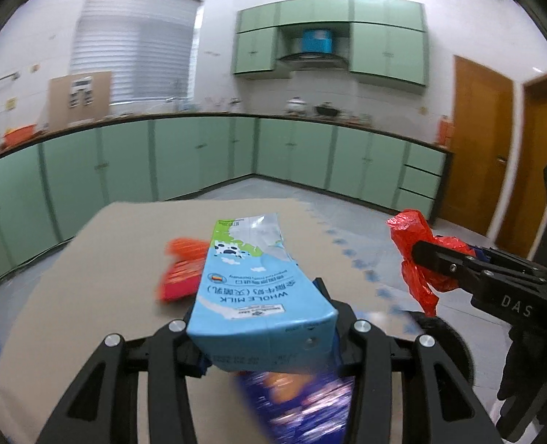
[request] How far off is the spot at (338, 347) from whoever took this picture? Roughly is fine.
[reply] 7 centimetres
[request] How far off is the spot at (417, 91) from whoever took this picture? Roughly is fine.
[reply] 176 centimetres
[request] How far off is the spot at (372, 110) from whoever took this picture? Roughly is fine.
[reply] 223 centimetres
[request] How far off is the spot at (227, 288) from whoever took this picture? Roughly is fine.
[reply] 9 centimetres
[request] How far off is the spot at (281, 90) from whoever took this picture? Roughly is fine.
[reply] 271 centimetres
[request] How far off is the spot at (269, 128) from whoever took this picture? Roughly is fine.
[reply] 243 centimetres
